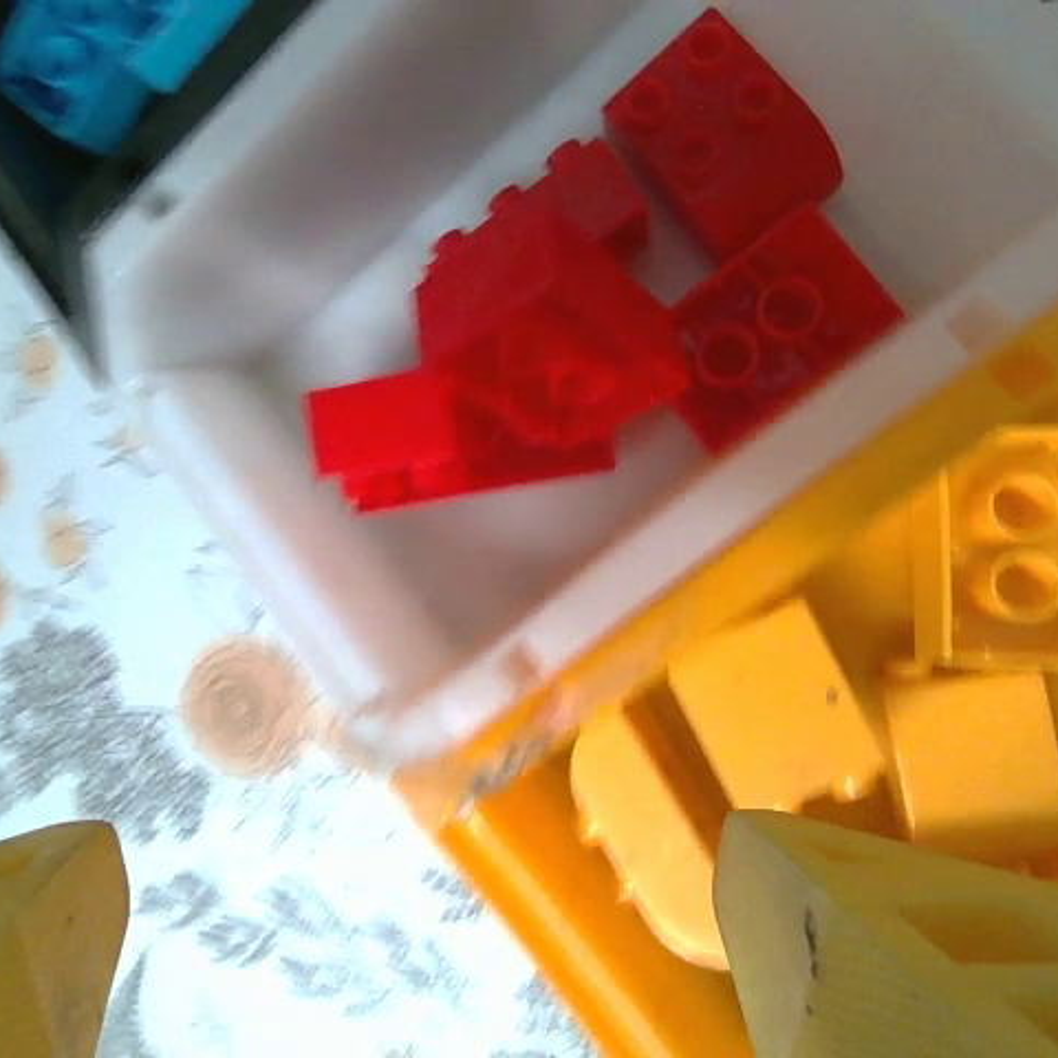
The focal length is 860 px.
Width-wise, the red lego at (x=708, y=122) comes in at four centimetres.
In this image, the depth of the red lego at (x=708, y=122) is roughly nineteen centimetres.
